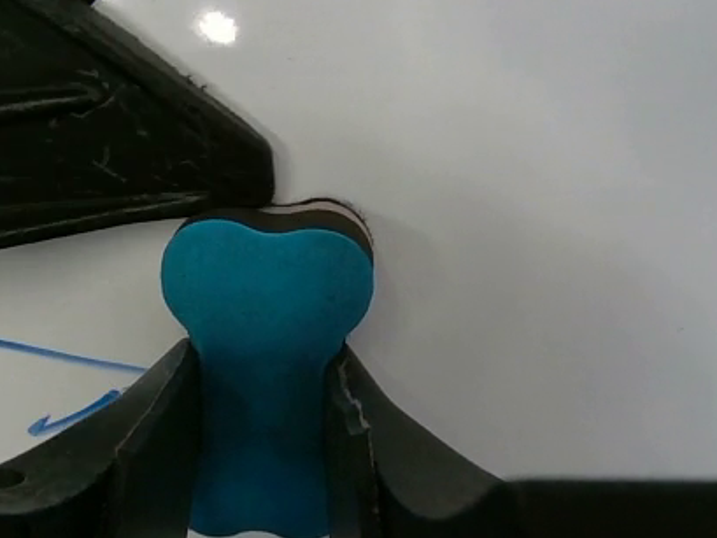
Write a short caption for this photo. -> A gripper holds a blue bone-shaped eraser against a white surface with blue pen marks.
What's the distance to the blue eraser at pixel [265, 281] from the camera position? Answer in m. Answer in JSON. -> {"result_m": 0.118}
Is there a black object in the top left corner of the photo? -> Yes, there is a black object in the top left corner.
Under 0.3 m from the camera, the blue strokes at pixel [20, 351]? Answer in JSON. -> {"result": true}
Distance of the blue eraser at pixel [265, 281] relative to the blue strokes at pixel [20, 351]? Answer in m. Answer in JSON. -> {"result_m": 0.070}
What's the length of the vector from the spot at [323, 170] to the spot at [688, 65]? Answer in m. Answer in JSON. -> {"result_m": 0.073}
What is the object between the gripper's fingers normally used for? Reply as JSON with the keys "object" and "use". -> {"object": "eraser", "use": "wiping marker off a whiteboard"}
